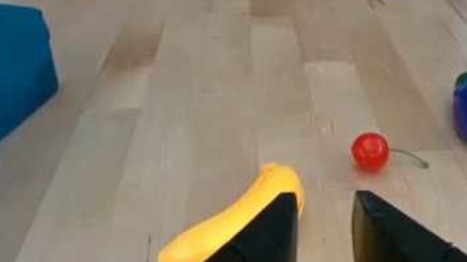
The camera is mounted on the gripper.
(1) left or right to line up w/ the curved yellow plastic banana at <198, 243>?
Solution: left
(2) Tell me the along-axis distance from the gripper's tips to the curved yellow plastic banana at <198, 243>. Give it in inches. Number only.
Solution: 3.4
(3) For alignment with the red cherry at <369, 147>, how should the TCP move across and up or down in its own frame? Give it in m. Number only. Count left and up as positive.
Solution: (-0.043, -0.047)
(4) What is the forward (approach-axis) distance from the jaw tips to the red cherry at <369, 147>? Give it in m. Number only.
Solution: 0.164
